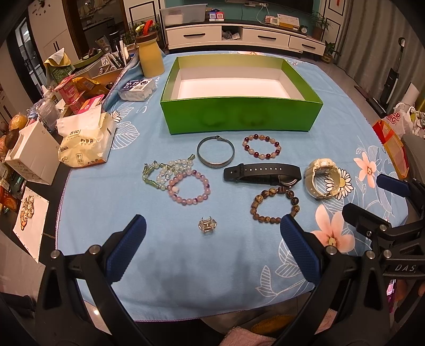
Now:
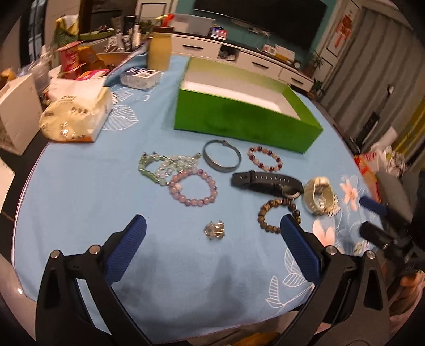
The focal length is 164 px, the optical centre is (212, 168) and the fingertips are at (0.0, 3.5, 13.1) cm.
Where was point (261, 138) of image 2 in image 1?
[259, 125]
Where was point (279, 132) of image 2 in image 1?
[277, 115]
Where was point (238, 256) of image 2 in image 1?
[229, 248]
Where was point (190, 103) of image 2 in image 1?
[177, 110]
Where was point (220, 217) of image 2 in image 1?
[212, 212]
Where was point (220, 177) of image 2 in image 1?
[214, 174]
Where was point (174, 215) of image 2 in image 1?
[173, 214]
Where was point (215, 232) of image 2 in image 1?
[204, 227]
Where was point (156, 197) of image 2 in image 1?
[158, 201]
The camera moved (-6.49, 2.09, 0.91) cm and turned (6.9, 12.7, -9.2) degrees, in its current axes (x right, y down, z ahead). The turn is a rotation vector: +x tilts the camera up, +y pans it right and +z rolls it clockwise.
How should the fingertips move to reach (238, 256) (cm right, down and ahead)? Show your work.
In image 1: (229, 248)
Lens distortion: noticeable, but triangulation still works here
Without the rotation = (229, 248) rotated by (-6.9, -12.7, 9.2) degrees = (177, 274)
Shift in x = 177 - 238 = -61 px
Pixels from centre = 177 - 212 = -35 px
Depth = (focal length * move right - pixels from centre * move ahead) / shift = (164 * (-6.49) - (-35) * 0.91) / (-61) = (-1064.36 - (-31.85)) / (-61) = -1032.51 / (-61) = 16.9 cm
Right of the camera ~ 3.0 cm
Down from the camera ~ 10.1 cm
From the fingertips = (right, down, depth) - fingertips = (3.0, 10.1, 16.9) - (0.0, 3.5, 13.1) = (3.0, 6.6, 3.8) cm
Between the fingers? no
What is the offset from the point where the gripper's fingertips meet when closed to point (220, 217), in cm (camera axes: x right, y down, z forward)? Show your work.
In image 1: (212, 212)
Lens distortion: small
Without the rotation = (212, 212) rotated by (-6.9, -12.7, 9.2) degrees = (165, 232)
Shift in x = 165 - 220 = -55 px
Pixels from centre = 165 - 212 = -47 px
Depth = (focal length * move right - pixels from centre * move ahead) / shift = (164 * (-6.49) - (-47) * 0.91) / (-55) = (-1064.36 - (-42.77)) / (-55) = -1021.59 / (-55) = 18.6 cm
Right of the camera ~ 1.0 cm
Down from the camera ~ 5.7 cm
From the fingertips = (right, down, depth) - fingertips = (1.0, 5.7, 18.6) - (0.0, 3.5, 13.1) = (1.0, 2.2, 5.5) cm
Between the fingers? no
